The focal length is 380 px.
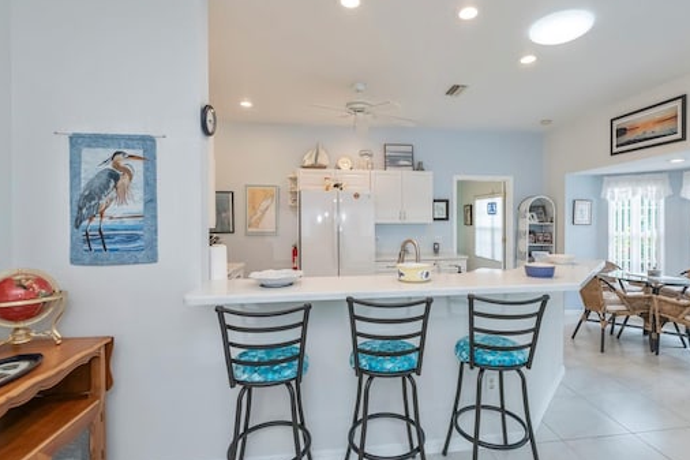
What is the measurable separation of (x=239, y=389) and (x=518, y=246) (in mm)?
4544

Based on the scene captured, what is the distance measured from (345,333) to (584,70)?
119 inches

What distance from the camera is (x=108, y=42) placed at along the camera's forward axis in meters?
2.10

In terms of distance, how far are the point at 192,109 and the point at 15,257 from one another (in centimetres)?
114

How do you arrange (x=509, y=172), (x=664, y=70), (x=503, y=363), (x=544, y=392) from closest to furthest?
1. (x=503, y=363)
2. (x=544, y=392)
3. (x=664, y=70)
4. (x=509, y=172)

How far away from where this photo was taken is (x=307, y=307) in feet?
5.82

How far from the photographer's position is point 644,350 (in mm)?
3896

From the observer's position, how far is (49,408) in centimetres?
182

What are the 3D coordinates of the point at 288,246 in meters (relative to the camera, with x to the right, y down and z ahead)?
(-0.73, 0.22, 5.17)

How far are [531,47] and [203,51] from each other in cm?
229

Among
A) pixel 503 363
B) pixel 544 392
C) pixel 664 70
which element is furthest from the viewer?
pixel 664 70

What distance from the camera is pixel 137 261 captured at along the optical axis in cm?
211

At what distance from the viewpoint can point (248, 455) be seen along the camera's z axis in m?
2.20

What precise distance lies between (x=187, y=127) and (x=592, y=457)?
2.97 m

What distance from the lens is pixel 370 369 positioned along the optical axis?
1.86 metres

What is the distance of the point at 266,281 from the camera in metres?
2.06

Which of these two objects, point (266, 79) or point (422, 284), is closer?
point (422, 284)

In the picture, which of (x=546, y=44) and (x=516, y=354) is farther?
(x=546, y=44)

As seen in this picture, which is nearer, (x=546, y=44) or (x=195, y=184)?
(x=195, y=184)

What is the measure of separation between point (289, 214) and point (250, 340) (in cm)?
309

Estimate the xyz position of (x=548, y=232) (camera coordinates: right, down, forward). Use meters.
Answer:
(2.98, 0.04, 5.32)

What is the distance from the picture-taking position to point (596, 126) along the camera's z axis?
14.2 feet

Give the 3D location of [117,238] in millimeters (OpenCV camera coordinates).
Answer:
(-1162, 44, 2099)
